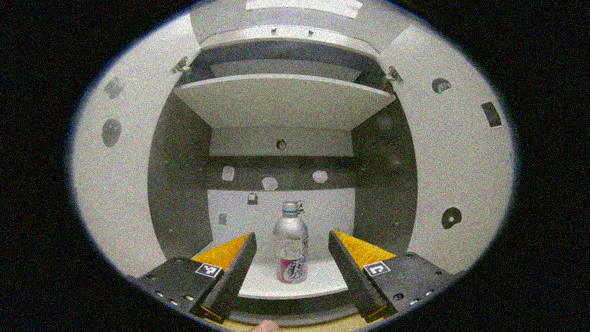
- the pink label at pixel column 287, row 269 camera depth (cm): 19.7
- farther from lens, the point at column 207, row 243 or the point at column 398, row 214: point at column 207, row 243
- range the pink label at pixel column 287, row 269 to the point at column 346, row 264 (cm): 16.4
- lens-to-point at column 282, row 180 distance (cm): 43.1
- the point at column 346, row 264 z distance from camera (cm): 8.7
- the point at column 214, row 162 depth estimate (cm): 40.8
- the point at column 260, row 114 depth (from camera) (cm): 35.8
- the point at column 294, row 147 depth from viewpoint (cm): 45.0
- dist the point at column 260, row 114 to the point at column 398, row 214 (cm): 43.5
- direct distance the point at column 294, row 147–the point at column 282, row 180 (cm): 12.2
